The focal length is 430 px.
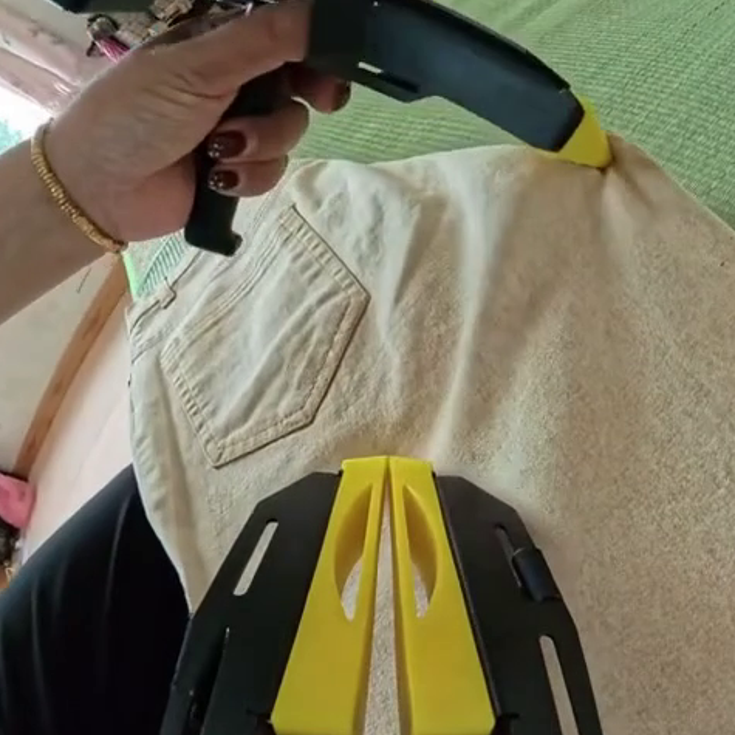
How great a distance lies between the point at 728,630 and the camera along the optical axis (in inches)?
3.63

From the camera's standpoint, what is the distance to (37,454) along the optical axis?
3081mm

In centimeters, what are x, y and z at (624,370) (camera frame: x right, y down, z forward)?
(10.0, -0.3, 15.4)

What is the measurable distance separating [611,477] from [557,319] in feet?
0.23

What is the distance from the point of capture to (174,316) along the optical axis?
1.298 feet

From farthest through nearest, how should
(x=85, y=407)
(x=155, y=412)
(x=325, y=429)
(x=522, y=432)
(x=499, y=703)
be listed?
(x=85, y=407)
(x=155, y=412)
(x=325, y=429)
(x=522, y=432)
(x=499, y=703)

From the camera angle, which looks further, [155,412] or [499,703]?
[155,412]

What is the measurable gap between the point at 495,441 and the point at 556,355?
0.04 m

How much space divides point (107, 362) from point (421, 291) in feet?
9.61

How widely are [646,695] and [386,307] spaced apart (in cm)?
22.1

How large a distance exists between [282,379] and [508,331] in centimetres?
14.2

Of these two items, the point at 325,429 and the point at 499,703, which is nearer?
the point at 499,703

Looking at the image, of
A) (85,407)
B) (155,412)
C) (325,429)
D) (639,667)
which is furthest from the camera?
(85,407)

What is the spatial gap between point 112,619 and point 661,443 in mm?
372

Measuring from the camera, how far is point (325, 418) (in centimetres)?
23.6

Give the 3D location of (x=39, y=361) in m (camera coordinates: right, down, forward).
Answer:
(-2.520, -0.185, 2.873)

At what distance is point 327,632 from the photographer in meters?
0.07

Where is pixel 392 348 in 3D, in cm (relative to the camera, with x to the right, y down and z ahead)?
(1.3, -1.0, 23.1)

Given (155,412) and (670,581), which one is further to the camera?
(155,412)

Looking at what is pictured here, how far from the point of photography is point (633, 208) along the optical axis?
0.18 metres

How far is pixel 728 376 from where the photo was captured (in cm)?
12.6

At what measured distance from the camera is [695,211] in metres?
0.16

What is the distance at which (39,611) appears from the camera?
0.26 meters
